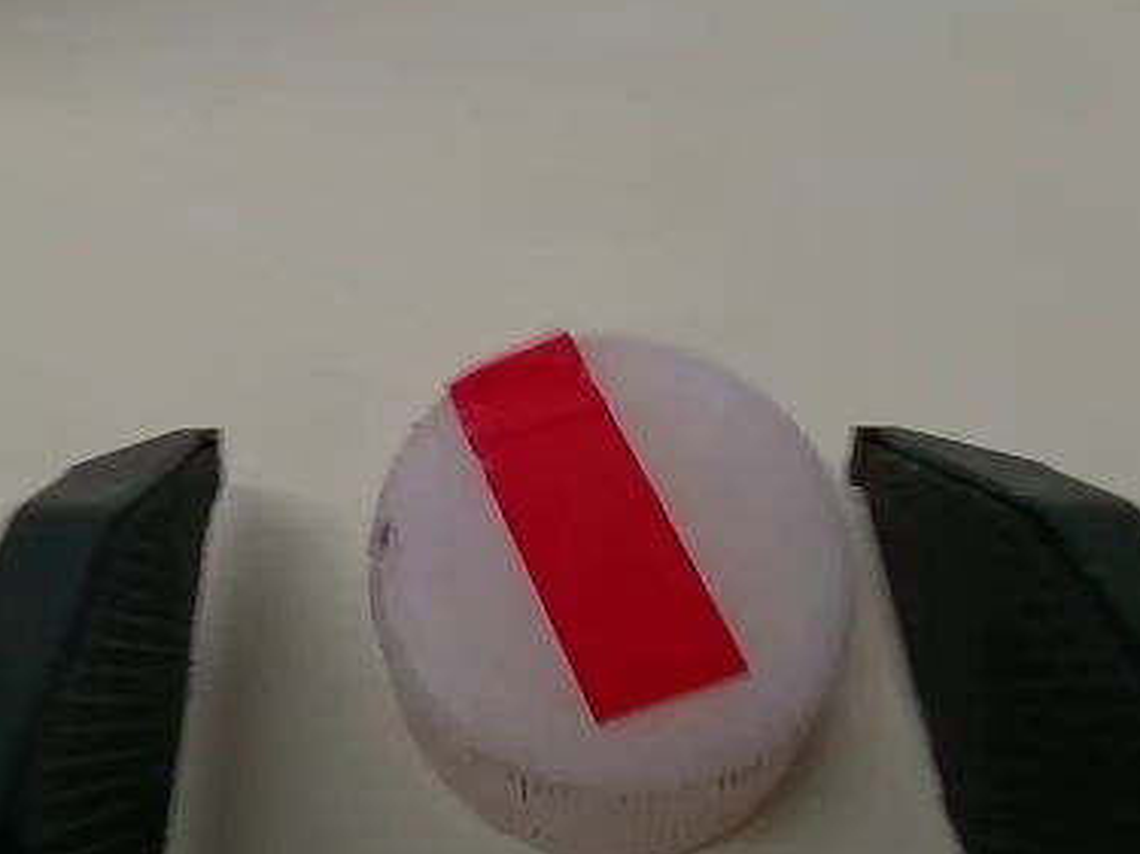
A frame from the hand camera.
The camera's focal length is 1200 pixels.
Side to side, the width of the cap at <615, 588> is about 3.5 cm.
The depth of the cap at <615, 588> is 8.5 cm.
